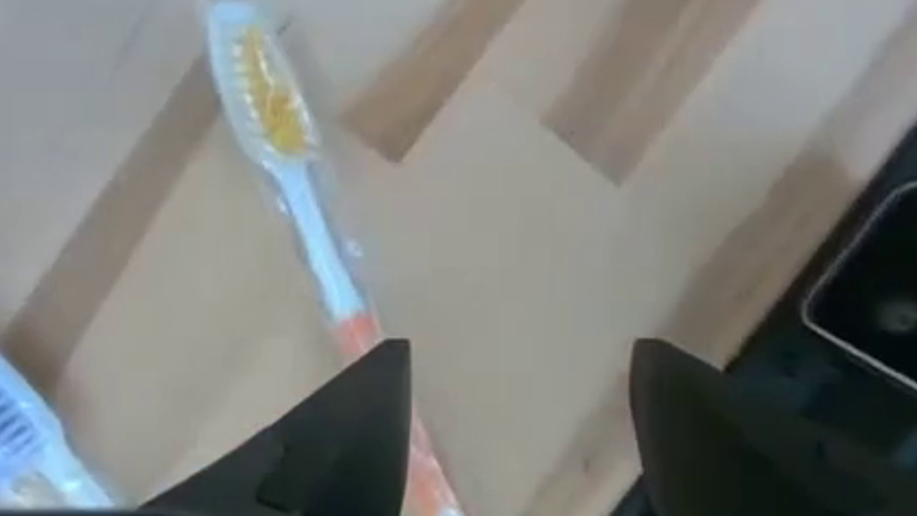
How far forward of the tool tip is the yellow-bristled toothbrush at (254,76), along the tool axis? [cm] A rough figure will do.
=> about 4 centimeters
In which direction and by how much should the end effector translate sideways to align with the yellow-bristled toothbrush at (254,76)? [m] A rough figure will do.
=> left by 0.05 meters
